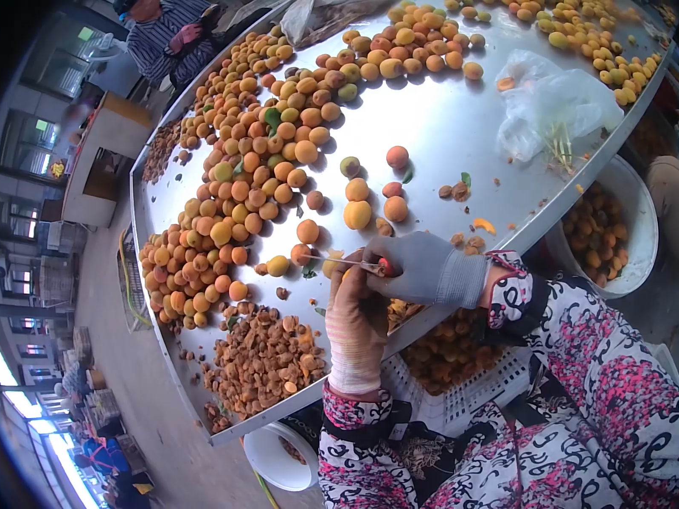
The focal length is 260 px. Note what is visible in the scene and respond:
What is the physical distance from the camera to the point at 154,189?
754 mm

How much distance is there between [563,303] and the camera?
0.183m

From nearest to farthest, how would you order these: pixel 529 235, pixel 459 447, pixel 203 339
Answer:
1. pixel 529 235
2. pixel 459 447
3. pixel 203 339

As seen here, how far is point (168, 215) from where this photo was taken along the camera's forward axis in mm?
687

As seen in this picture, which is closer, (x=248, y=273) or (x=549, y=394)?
(x=549, y=394)

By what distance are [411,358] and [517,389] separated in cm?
34.2

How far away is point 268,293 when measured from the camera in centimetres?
48.8

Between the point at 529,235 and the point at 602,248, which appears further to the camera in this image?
the point at 602,248

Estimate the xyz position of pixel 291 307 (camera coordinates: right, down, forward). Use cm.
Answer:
(-8.8, 9.4, 45.9)

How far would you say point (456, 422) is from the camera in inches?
17.87

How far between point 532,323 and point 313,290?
334 mm

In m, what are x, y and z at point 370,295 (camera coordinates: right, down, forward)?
(0.035, 0.047, 0.295)

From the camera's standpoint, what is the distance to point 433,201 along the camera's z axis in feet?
1.256

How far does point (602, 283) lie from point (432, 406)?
555mm

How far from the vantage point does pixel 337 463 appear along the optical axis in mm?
254

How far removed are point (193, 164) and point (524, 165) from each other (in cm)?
82.5

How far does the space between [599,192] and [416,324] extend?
579 mm

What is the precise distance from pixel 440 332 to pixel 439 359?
7.6 cm

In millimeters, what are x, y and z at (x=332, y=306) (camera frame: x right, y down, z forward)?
(-8, 57, 279)

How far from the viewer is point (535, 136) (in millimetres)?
314

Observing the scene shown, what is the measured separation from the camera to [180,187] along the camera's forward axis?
67.8 cm

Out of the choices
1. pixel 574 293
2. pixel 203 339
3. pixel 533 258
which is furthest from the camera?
pixel 203 339

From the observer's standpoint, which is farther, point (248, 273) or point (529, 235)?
point (248, 273)
